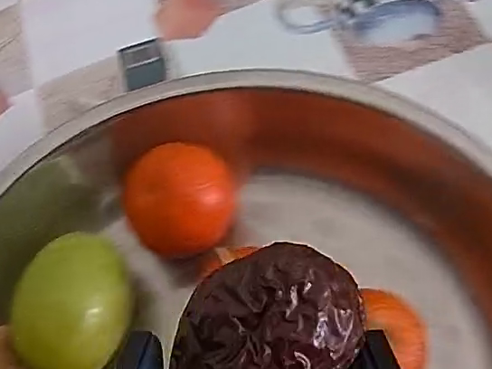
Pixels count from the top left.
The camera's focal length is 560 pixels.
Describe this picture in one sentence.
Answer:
A dark, wrinkled, shiny item is seen close up over a metal bowl that holds orange and green round fruit, on a patterned surface.
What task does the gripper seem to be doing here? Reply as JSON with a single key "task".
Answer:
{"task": "picking up or placing a dark wrinkled item at a metal bowl"}
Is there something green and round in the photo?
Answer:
Yes, there is.
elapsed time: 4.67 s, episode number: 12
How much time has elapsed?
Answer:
The elapsed time is 4.67 s.
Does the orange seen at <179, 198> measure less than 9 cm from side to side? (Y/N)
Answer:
Y
